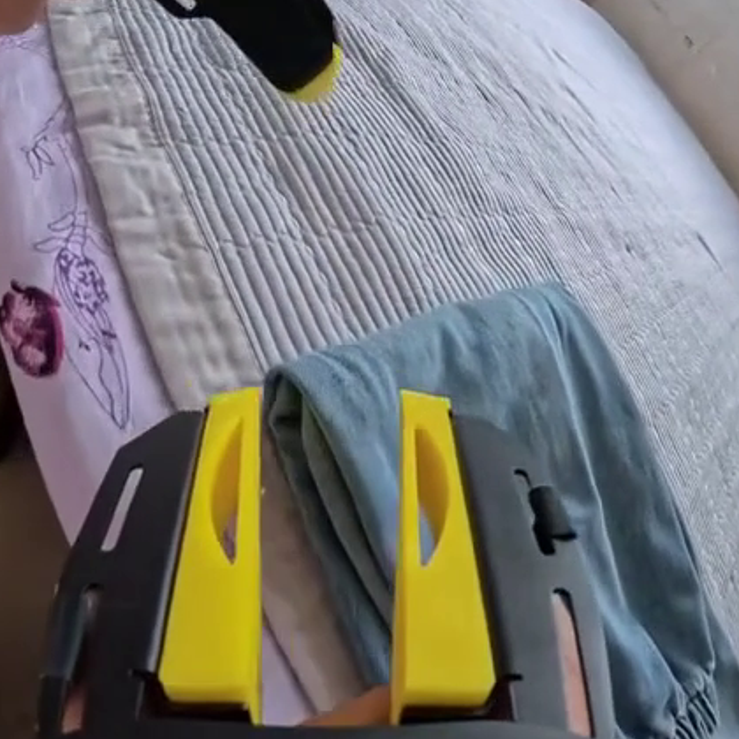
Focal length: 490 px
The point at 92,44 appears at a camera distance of 8.7 inches.
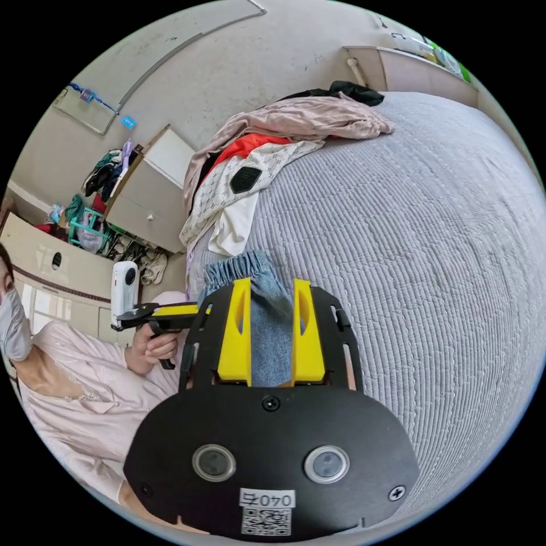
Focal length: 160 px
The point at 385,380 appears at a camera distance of 5.3 inches.
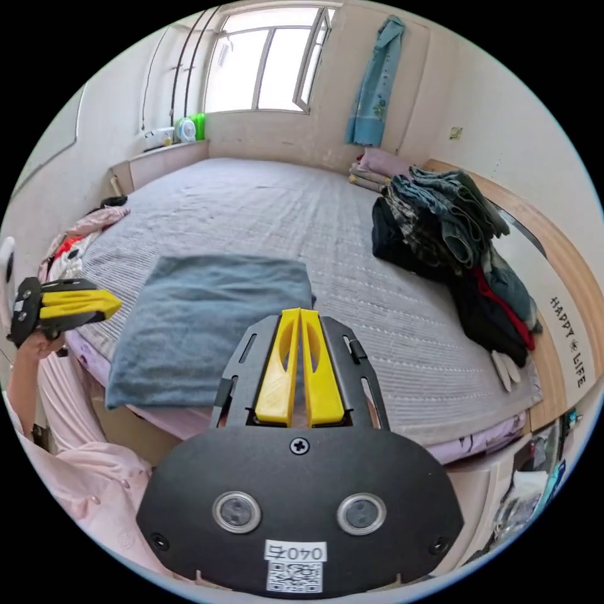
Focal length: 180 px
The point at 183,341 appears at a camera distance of 7.5 inches.
